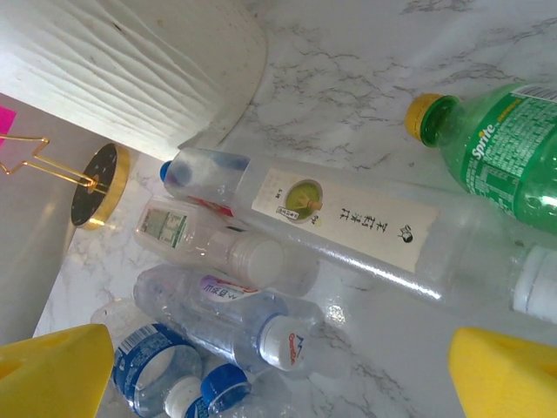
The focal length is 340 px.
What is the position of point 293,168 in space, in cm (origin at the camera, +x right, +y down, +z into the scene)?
(1.1, -2.9, 23.4)

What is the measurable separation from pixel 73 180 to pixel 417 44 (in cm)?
54.9

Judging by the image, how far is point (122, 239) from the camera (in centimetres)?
48.4

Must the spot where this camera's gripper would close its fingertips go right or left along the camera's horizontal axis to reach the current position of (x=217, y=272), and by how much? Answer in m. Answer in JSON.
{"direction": "left", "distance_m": 0.049}

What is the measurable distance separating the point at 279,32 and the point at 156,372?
0.38 meters

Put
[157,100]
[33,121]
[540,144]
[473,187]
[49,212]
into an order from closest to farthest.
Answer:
[540,144] → [473,187] → [157,100] → [33,121] → [49,212]

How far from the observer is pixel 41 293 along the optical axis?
0.64 metres

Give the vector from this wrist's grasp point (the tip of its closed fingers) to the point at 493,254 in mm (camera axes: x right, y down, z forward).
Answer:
(93, -17, 54)

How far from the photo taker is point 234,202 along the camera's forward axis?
0.858 feet

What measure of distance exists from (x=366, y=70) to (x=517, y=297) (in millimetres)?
222

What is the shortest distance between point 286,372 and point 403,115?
0.21m

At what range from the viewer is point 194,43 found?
0.32 meters

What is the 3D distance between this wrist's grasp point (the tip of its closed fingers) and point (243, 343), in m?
0.14

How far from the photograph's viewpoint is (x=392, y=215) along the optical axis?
174 millimetres

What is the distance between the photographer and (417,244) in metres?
0.16

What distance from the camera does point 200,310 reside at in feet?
0.82

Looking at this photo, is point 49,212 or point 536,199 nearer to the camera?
point 536,199

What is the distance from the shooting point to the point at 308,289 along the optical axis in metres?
0.26

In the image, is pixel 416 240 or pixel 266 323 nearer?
pixel 416 240

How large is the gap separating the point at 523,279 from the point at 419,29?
0.22 m

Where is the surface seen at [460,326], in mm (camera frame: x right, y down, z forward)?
(102, 64, 189)

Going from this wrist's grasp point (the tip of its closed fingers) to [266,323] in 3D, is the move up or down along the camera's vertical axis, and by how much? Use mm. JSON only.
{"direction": "down", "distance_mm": 37}

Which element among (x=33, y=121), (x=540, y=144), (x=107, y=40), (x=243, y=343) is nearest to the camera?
(x=540, y=144)

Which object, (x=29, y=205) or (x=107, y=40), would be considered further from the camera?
(x=29, y=205)

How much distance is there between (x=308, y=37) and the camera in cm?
36.4

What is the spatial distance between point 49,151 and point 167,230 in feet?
1.50

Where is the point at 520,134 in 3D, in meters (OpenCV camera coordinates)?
(0.105, -0.034, 0.147)
